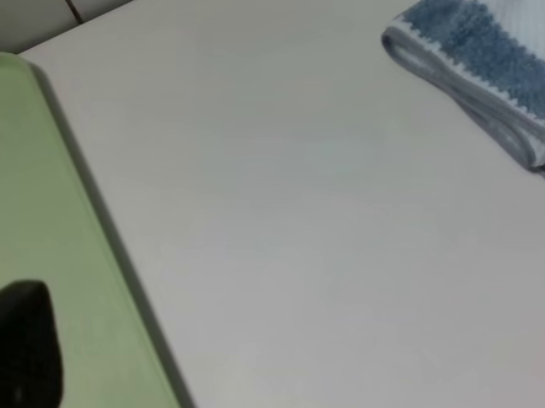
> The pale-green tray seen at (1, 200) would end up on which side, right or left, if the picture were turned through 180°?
right
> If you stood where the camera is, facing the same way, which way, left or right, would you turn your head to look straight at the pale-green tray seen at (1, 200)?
left
